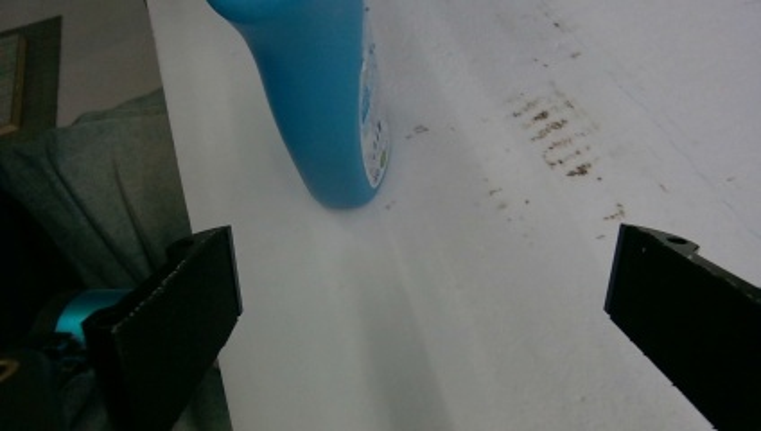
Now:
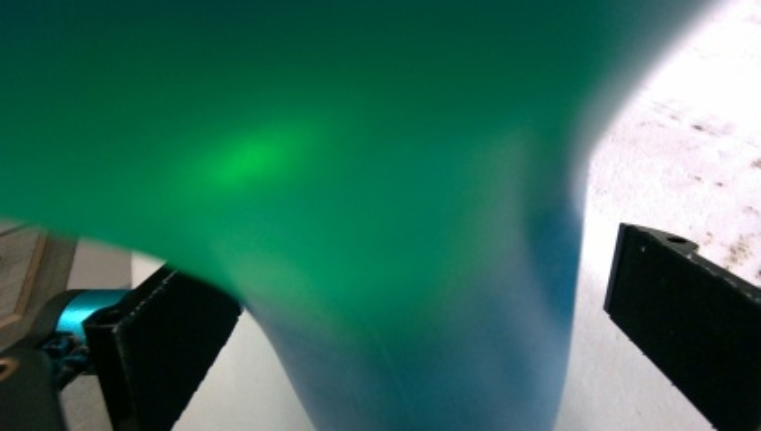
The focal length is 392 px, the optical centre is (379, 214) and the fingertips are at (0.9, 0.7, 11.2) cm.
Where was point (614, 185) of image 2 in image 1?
[485, 57]
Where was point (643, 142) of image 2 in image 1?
[517, 30]
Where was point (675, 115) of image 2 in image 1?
[548, 13]
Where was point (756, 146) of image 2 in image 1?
[581, 43]
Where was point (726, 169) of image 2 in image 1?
[556, 57]
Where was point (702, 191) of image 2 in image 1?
[533, 68]
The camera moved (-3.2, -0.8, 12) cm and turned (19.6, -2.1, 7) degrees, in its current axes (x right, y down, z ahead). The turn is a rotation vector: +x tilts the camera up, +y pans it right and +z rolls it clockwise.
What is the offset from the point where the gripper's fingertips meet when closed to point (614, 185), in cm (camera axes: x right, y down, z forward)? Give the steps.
Same point in image 1: (485, 57)
Lens distortion: small
Without the rotation = (485, 57) rotated by (-19.6, 2.1, -7) degrees = (481, 186)
Shift in x = 481 - 614 = -133 px
Pixels from centre = 481 - 379 = 102 px
Depth = (focal length × move right - pixels from centre × move ahead) / shift = (392 × (-3.2) - 102 × 12) / (-133) = (-1254.4 - 1224) / (-133) = -2478.4 / (-133) = 18.6 cm
Right of the camera ≈ 11.3 cm
Down from the camera ≈ -1.4 cm
From the fingertips = (right, down, depth) - fingertips = (11.3, -1.4, 18.6) - (0.9, 0.7, 11.2) = (10.4, -2.1, 7.4) cm
Would the fingertips close on that exact spot? no
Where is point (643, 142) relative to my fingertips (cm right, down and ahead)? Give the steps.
Same point in image 1: (517, 30)
Lens distortion: small
Without the rotation = (517, 30) rotated by (-19.6, 2.1, -7) degrees = (505, 160)
Shift in x = 505 - 643 = -138 px
Pixels from centre = 505 - 379 = 126 px
Depth = (focal length × move right - pixels from centre × move ahead) / shift = (392 × (-3.2) - 126 × 12) / (-138) = (-1254.4 - 1512) / (-138) = -2766.4 / (-138) = 20.0 cm
Right of the camera = (x - centre x) × depth / focal length = (643 - 379) × 20.0 / 392 = 13.5 cm
Down from the camera = (y - centre y) × depth / focal length = (142 - 214) × 20.0 / 392 = -3.7 cm
From the fingertips = (right, down, depth) - fingertips = (13.5, -3.7, 20.0) - (0.9, 0.7, 11.2) = (12.6, -4.4, 8.8) cm
Would the fingertips close on that exact spot? no
